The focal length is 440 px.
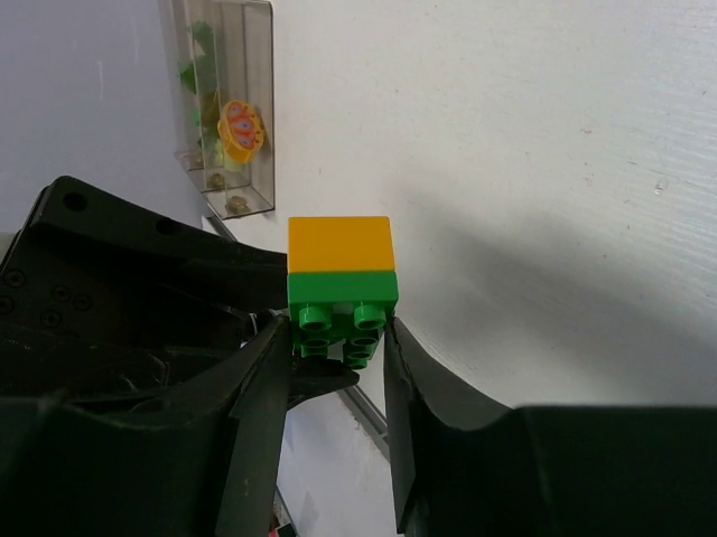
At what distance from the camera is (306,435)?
65.3 cm

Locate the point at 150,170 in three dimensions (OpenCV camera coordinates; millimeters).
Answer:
(-383, -192, 801)

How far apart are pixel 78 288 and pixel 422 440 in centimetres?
16.3

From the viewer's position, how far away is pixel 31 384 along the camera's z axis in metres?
0.14

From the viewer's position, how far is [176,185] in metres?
0.84

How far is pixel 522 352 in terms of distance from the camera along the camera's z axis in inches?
10.22

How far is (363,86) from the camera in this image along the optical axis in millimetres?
331

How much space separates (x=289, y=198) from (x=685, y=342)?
402 millimetres

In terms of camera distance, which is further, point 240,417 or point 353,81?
point 353,81

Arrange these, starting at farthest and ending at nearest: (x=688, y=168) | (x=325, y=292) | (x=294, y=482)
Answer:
1. (x=294, y=482)
2. (x=688, y=168)
3. (x=325, y=292)

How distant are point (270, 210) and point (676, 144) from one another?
0.45 meters

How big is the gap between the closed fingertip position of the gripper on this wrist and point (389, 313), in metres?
0.02

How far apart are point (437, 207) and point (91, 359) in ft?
0.71

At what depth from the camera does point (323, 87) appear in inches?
15.01

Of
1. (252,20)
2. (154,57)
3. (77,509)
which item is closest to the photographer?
(77,509)

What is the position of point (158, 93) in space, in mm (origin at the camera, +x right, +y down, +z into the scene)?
(-344, -313, 748)

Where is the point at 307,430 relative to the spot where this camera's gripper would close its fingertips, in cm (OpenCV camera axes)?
(-6.9, 21.1, 49.2)

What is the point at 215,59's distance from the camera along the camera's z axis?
564 millimetres

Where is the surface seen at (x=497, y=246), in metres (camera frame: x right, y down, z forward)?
(0.081, -0.017, 0.256)

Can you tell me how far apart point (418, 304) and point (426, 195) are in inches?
3.39

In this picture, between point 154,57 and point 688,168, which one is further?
point 154,57

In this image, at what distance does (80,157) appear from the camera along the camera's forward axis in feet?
2.40

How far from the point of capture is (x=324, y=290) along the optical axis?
12.4 centimetres

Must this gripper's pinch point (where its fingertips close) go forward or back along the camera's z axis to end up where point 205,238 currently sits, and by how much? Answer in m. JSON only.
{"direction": "forward", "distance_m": 0.026}

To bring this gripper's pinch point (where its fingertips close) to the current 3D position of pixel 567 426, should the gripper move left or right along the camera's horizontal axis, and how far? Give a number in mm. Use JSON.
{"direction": "right", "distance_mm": 22}

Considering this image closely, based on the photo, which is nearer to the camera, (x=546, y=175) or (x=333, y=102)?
(x=546, y=175)

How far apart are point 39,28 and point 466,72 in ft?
2.28
